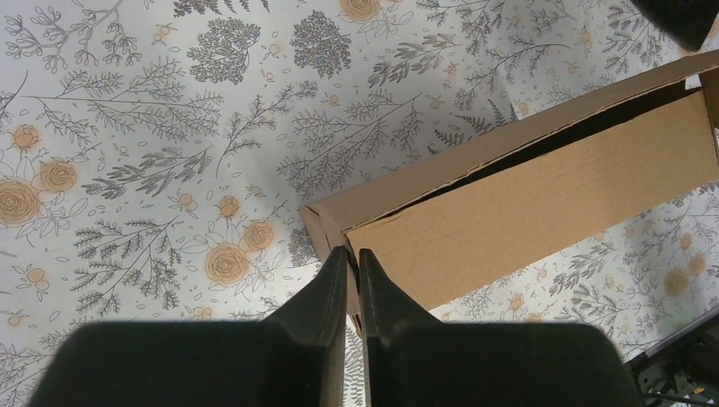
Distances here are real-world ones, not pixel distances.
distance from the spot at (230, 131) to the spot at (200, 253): 4.6 inches.
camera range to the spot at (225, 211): 13.6 inches.
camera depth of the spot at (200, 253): 13.5 inches.
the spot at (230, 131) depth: 13.4 inches.
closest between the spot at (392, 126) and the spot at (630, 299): The spot at (392, 126).
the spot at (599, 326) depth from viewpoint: 17.9 inches.
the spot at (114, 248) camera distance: 12.8 inches.
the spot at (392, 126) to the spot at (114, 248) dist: 11.3 inches.
